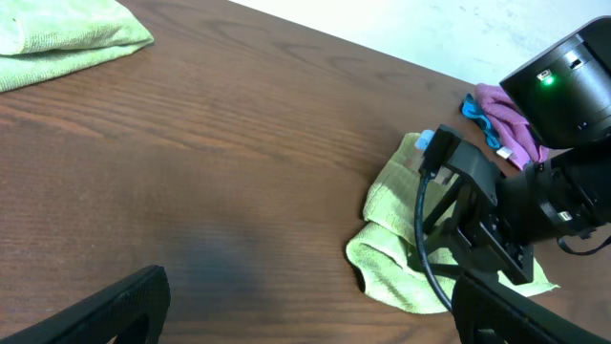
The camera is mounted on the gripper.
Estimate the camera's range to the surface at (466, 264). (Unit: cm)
24.8 centimeters.

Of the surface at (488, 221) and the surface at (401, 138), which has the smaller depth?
The closer one is the surface at (488, 221).

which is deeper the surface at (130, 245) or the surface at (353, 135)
The surface at (353, 135) is further.

